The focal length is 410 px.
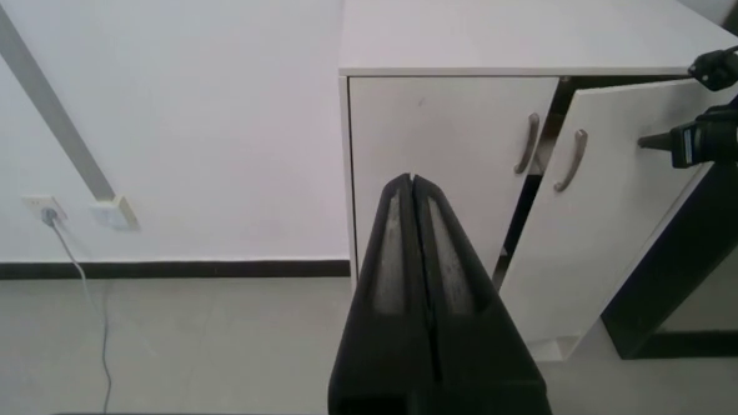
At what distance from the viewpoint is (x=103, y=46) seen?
638 mm

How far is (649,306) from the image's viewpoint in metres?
0.784

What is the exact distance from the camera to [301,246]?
3.241ft

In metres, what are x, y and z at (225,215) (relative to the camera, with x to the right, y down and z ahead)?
(-0.316, 0.018, 0.906)

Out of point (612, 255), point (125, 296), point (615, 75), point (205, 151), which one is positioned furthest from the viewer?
point (125, 296)

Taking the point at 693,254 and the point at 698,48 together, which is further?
the point at 693,254

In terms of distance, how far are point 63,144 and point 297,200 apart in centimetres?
43.6

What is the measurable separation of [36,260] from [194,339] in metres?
0.455

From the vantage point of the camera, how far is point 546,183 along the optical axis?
513mm

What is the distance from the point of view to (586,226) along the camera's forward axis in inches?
22.55

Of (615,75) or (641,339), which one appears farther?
(641,339)

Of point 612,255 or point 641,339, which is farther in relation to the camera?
point 641,339

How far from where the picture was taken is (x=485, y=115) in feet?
1.441

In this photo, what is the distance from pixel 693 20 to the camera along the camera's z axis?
498mm

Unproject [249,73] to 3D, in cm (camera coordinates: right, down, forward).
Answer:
(-19.6, -22.0, 67.0)

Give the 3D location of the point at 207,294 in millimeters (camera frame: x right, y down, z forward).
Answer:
(-401, 216, 1024)

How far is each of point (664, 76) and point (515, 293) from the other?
403mm

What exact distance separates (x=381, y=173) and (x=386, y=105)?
0.092 metres

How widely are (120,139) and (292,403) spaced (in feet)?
2.040

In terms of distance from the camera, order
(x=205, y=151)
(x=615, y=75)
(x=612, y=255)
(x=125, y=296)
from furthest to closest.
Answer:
(x=125, y=296)
(x=205, y=151)
(x=612, y=255)
(x=615, y=75)

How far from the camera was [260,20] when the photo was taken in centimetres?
61.5

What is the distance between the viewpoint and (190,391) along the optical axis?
0.875m

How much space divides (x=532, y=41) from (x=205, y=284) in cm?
92.5
